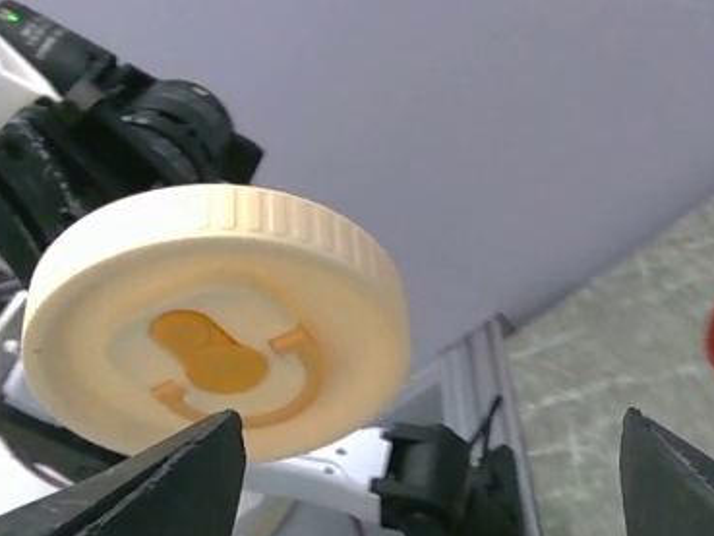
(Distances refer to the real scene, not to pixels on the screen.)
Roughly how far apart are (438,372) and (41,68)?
62.1 cm

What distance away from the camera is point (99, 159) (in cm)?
30.6

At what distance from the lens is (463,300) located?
0.875 metres

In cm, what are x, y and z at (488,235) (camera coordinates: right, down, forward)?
(14.4, -3.5, 82.4)

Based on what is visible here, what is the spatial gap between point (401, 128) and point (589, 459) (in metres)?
0.364

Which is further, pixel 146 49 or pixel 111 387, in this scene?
pixel 146 49

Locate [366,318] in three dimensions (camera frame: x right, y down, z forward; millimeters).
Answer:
(3, 15, 229)

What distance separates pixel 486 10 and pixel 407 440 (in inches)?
15.31

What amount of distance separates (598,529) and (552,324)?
0.265 meters

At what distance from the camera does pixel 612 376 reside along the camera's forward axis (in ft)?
2.258

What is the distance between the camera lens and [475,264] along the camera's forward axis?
846mm

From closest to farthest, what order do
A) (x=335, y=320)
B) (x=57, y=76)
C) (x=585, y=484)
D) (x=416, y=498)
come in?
(x=335, y=320) → (x=57, y=76) → (x=416, y=498) → (x=585, y=484)

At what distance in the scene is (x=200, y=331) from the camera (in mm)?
228

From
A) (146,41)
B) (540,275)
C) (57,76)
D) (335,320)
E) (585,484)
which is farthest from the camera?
(540,275)

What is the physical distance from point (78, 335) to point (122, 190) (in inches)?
3.74

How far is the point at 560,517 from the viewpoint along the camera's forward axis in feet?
2.060

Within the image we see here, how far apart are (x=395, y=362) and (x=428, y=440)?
1.209ft

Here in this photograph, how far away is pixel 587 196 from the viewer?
79.0cm

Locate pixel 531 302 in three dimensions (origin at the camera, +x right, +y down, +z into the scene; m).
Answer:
(0.203, 0.040, 0.871)

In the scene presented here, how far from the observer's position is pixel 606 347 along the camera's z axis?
28.38 inches

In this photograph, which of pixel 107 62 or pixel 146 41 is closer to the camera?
pixel 107 62

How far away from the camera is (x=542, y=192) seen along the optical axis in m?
0.792
